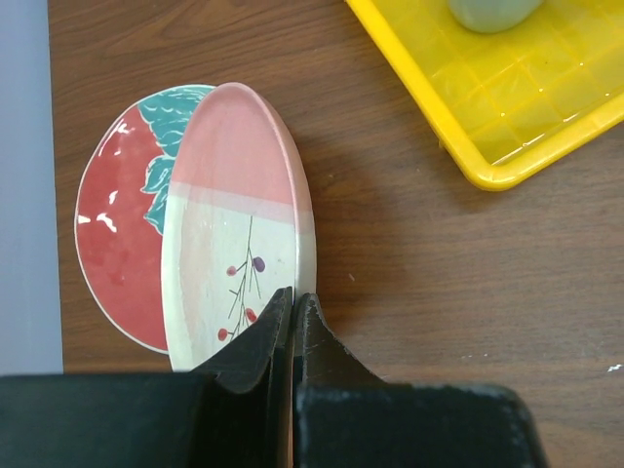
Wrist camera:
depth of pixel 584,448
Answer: 23 cm
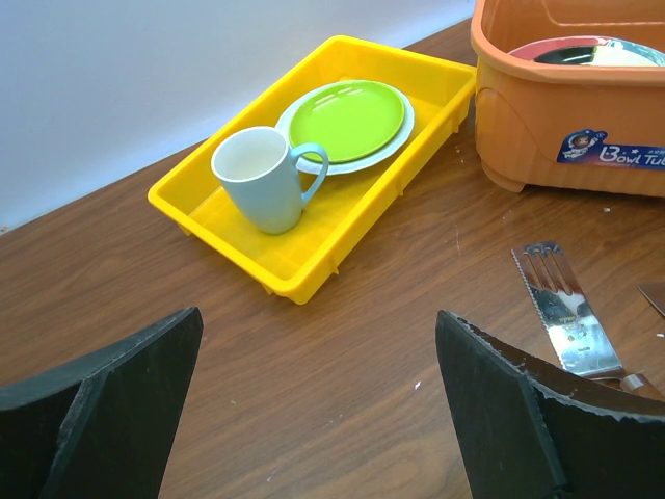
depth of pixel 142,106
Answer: 58 cm
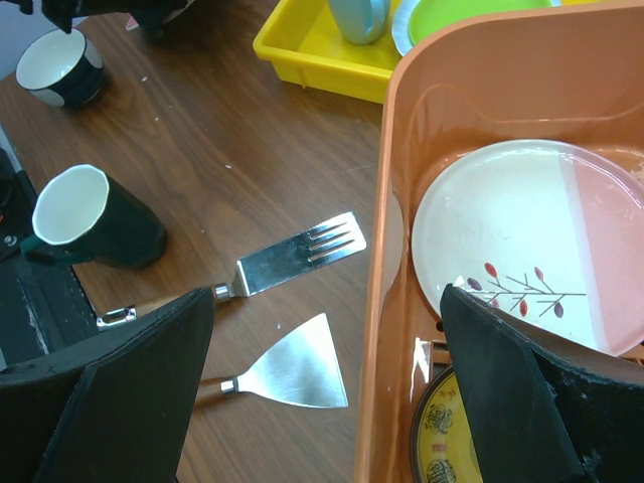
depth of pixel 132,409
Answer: 9 cm
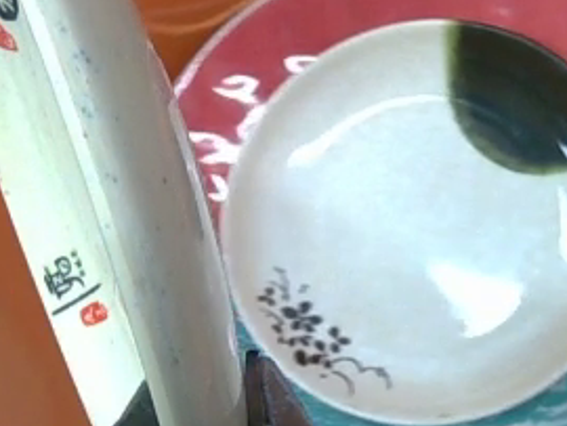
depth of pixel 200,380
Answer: 10 cm
